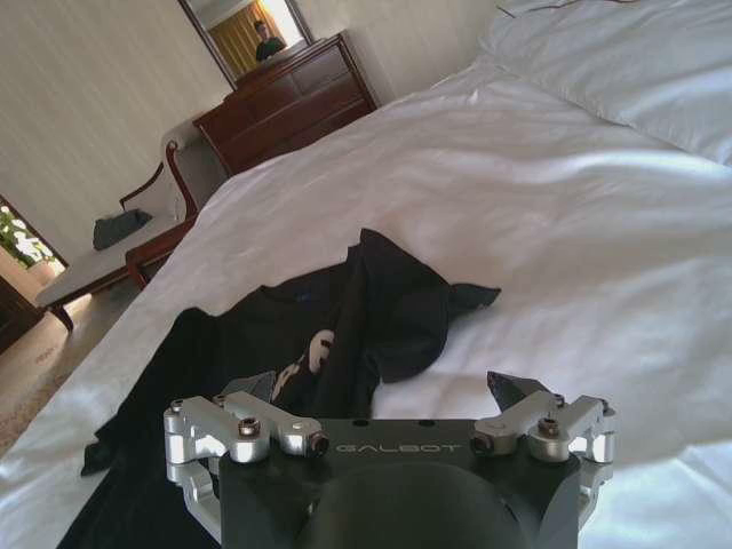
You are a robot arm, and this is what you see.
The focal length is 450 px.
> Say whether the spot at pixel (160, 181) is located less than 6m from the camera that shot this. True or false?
True
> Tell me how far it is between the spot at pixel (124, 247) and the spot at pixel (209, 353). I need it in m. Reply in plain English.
The real-world distance between the spot at pixel (124, 247) and the spot at pixel (209, 353) is approximately 3.14m.
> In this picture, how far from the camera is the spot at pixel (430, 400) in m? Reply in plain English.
In this image, the depth of the spot at pixel (430, 400) is roughly 0.38m.
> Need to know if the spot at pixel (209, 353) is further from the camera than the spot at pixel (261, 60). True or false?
False
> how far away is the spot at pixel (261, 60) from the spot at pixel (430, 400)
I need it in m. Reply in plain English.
Taking depth into account, the spot at pixel (430, 400) and the spot at pixel (261, 60) are 3.36m apart.
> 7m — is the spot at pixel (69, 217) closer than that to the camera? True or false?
True
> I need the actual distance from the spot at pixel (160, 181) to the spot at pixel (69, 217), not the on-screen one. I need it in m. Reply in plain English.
The straight-line distance between the spot at pixel (160, 181) and the spot at pixel (69, 217) is 1.05m.
